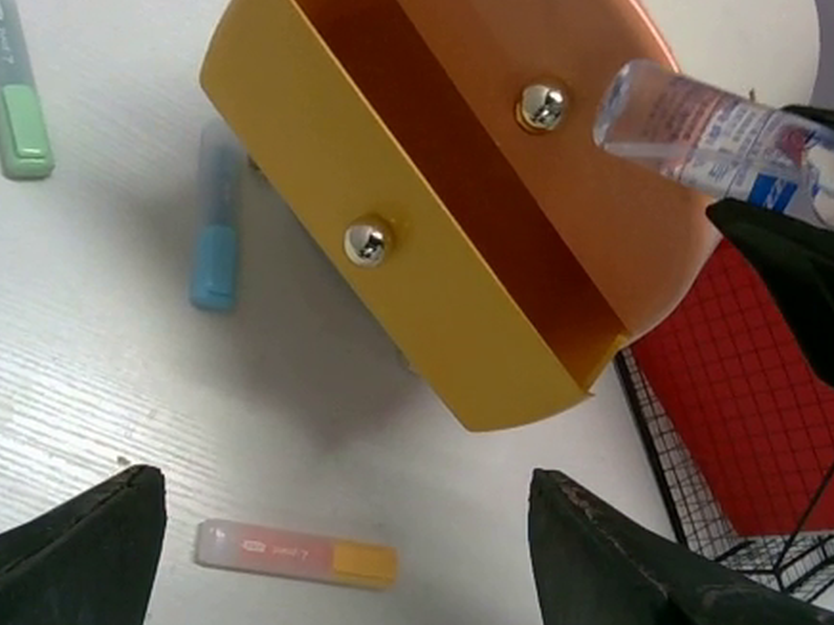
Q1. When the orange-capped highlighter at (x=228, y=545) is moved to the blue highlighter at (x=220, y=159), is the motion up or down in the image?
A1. up

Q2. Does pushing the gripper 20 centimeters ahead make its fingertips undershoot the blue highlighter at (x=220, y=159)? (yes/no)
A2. yes

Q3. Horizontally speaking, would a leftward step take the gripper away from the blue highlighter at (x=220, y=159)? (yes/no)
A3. no

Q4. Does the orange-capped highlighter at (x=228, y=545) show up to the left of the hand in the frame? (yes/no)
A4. yes

